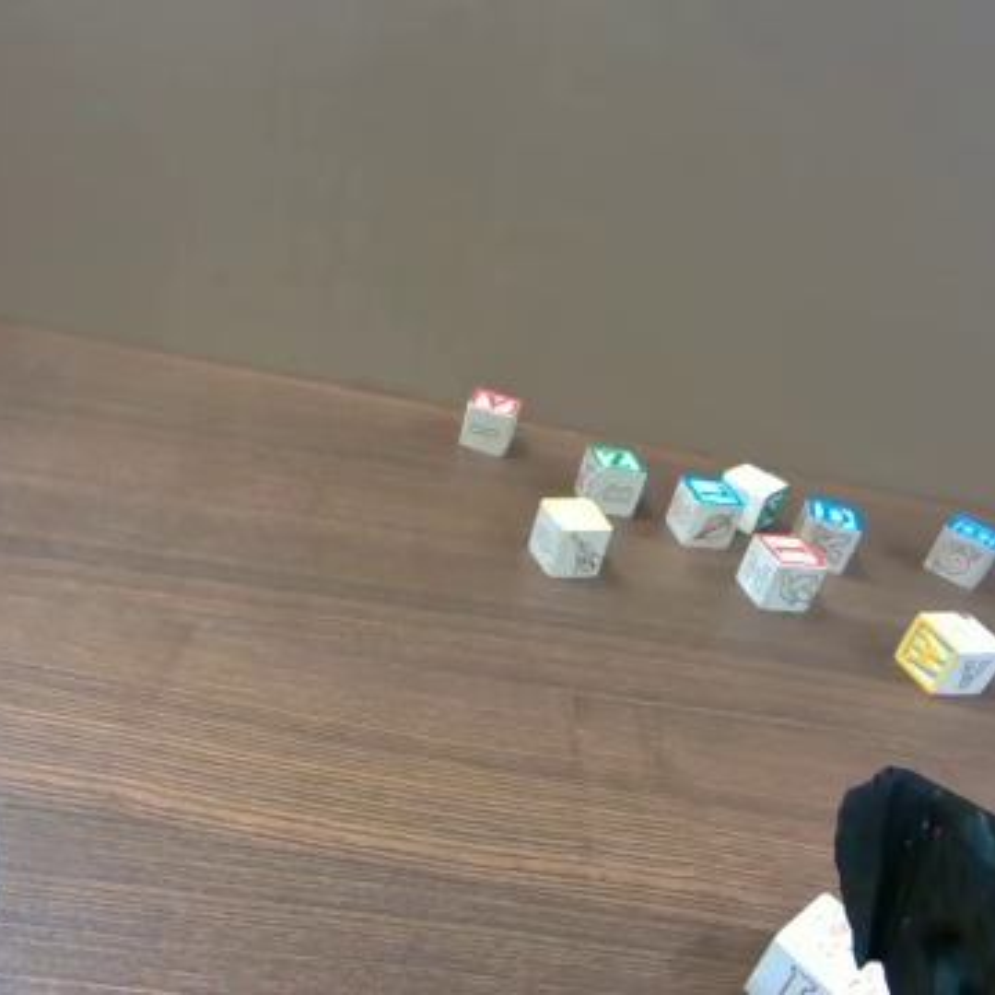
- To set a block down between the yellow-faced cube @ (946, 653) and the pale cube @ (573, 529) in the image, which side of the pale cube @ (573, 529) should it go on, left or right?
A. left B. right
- B
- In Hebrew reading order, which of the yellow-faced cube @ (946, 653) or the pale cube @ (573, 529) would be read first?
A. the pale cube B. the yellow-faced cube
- B
